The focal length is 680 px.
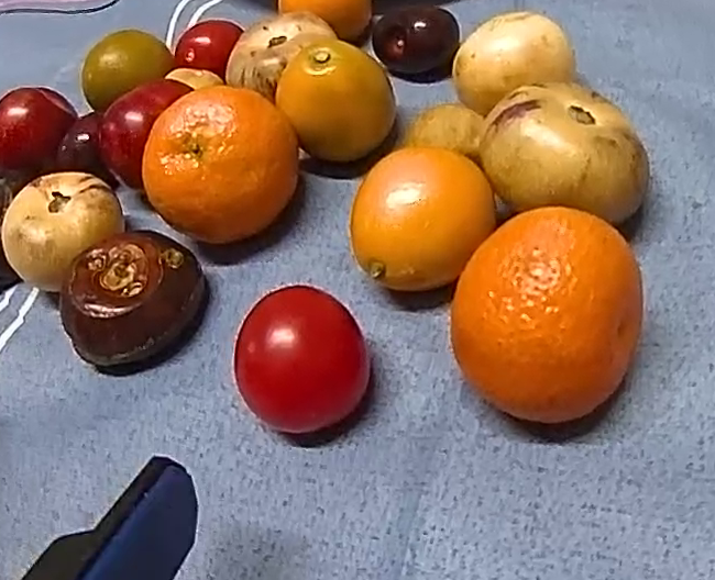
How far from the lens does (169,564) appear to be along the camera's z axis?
106 mm

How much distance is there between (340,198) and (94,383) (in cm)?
9.2

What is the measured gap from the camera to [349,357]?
144mm

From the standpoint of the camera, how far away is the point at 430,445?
145 millimetres

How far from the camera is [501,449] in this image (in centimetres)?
14.0

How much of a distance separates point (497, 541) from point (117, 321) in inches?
4.31

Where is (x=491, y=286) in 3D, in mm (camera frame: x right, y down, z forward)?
(25, -1, 127)

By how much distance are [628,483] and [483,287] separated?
0.167ft

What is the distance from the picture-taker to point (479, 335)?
0.128m

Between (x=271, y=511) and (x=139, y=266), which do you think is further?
(x=139, y=266)

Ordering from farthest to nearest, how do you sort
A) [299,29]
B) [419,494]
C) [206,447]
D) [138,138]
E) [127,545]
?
[299,29] > [138,138] > [206,447] > [419,494] > [127,545]

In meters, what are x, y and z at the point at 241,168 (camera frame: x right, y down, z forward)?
(-0.032, -0.032, 0.179)

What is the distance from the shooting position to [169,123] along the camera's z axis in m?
0.186

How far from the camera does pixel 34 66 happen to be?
0.336 meters

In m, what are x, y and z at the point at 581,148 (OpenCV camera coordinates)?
(0.053, -0.034, 0.153)

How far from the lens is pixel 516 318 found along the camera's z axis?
0.122m

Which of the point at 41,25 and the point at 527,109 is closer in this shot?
the point at 527,109

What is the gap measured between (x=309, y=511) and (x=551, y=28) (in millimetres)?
155

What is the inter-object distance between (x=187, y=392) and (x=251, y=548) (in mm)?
49

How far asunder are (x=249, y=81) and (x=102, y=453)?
132 mm

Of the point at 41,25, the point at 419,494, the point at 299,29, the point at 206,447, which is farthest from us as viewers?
the point at 41,25

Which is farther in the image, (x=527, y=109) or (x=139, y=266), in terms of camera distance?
(x=139, y=266)

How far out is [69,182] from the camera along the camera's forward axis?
0.203 metres
